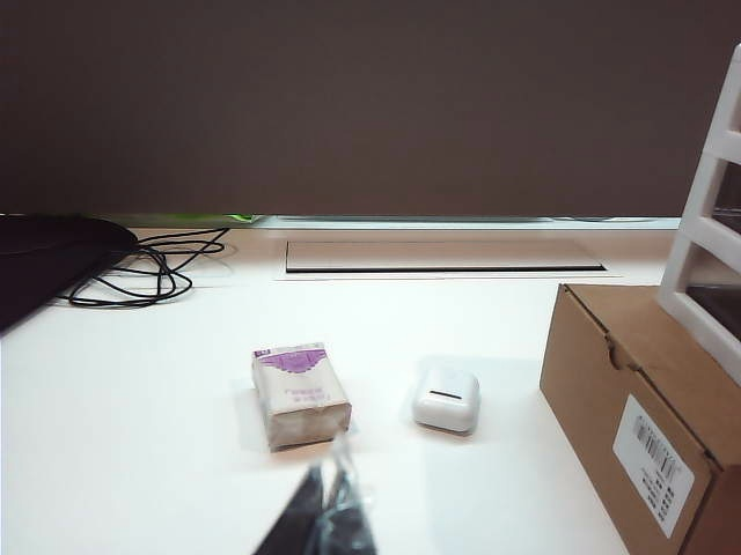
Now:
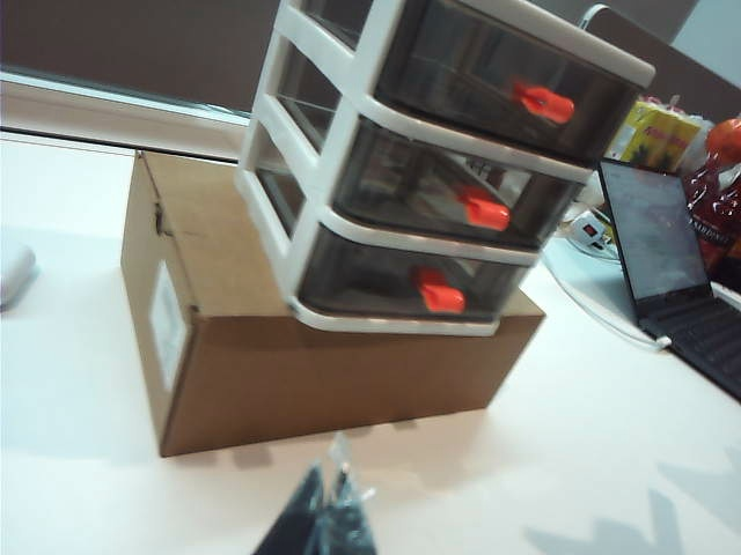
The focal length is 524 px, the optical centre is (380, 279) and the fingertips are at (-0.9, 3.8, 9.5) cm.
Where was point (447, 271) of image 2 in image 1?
out of view
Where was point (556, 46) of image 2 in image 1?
out of view
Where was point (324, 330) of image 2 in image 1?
out of view
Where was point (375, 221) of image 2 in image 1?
out of view
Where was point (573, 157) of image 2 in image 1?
out of view
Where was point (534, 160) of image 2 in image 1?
out of view
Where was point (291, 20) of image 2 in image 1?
[733, 142]
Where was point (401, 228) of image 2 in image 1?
out of view
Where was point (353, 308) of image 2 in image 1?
out of view
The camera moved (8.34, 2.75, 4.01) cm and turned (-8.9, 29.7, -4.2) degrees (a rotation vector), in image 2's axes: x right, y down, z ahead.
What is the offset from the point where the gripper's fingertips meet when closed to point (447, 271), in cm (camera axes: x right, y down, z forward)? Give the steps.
Same point in image 1: out of view, so can't triangulate
Estimated depth ≈ 27.8 cm
Right of the camera = (x − centre x) × depth ÷ focal length = (447 − 380) × 27.8 ÷ 524 = 3.6 cm
Down from the camera = (y − centre y) × depth ÷ focal length = (271 − 279) × 27.8 ÷ 524 = -0.4 cm
From the fingertips = (right, down, depth) − fingertips = (3.6, -0.4, 27.8) − (-0.9, 3.8, 9.5) = (4.5, -4.2, 18.3) cm
Is that point where the fingertips would close? no
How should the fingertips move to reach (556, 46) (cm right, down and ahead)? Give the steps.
Same point in image 1: out of view, so can't triangulate
Estimated depth ≈ 22.2 cm
Right of the camera = (x − centre x) × depth ÷ focal length = (556 − 380) × 22.2 ÷ 524 = 7.5 cm
Down from the camera = (y − centre y) × depth ÷ focal length = (46 − 279) × 22.2 ÷ 524 = -9.9 cm
From the fingertips = (right, down, depth) − fingertips = (7.5, -9.9, 22.2) − (-0.9, 3.8, 9.5) = (8.4, -13.7, 12.7) cm
Is that point where the fingertips would close? no
